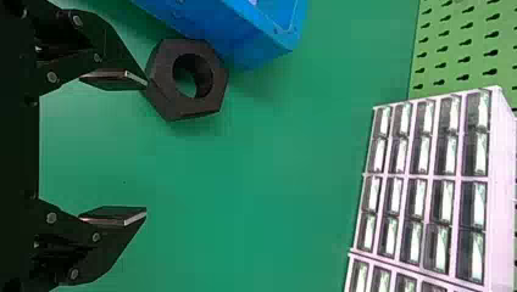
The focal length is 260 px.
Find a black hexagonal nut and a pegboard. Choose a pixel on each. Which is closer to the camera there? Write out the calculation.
Black hexagonal nut: pixel (189, 55), depth ≈ 29.6 cm
Pegboard: pixel (466, 39), depth ≈ 65.3 cm
Depths: 29.6 < 65.3
Closer to the camera: black hexagonal nut
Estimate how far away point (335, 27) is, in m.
0.540
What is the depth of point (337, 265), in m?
0.516
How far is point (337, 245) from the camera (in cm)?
51.7
